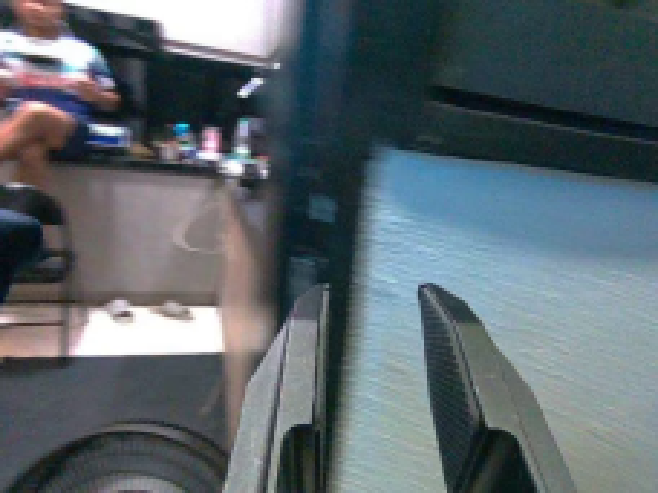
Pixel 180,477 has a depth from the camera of 52.4 centimeters.
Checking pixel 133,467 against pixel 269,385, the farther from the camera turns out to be pixel 133,467.
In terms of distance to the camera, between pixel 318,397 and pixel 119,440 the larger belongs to pixel 119,440.
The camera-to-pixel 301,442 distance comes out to 6.8 centimeters.
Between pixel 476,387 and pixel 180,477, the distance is 56.8 centimeters.
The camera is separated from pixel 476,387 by 7.3 centimeters.
